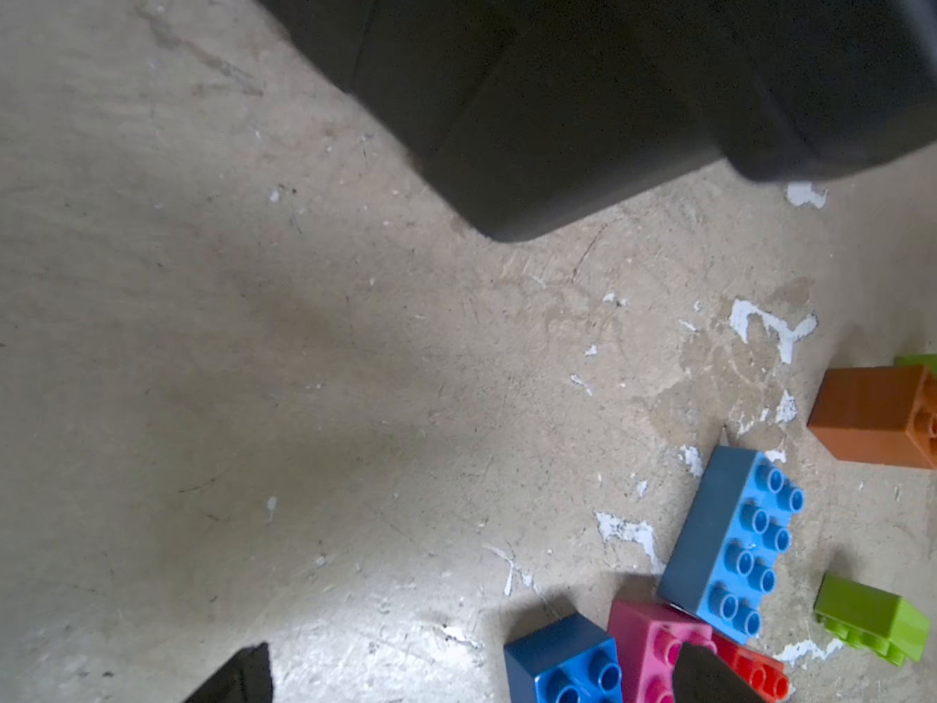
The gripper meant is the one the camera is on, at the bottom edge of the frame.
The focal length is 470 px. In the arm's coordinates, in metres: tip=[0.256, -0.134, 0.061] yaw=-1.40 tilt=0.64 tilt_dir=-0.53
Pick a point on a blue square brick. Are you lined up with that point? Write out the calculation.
Blue square brick: pixel (564, 687)
Where the gripper would land if lowered vertically: (404, 589)
Error right in the picture ≈ 0.042 m
Error up in the picture ≈ -0.027 m
Picture right, in the arm's axes = (cos(yaw), sin(yaw)) = (cos(-1.40), sin(-1.40)) = (0.170, -0.985)
Picture up, in the arm's axes = (-sin(yaw), cos(yaw)) = (0.985, 0.170)
Move = error right × picture right + error up × picture up = 0.042 × (0.170, -0.985) + (-0.027) × (0.985, 0.170) = (-0.019, -0.046) m
Target = tip + move = (0.256, -0.134) + (-0.019, -0.046) = (0.237, -0.180) m
Length of the move = √((-0.019)² + (-0.046)²) = 0.050 m
Lined up (within 0.02 m)? 0.050 ≥ 0.02, so no
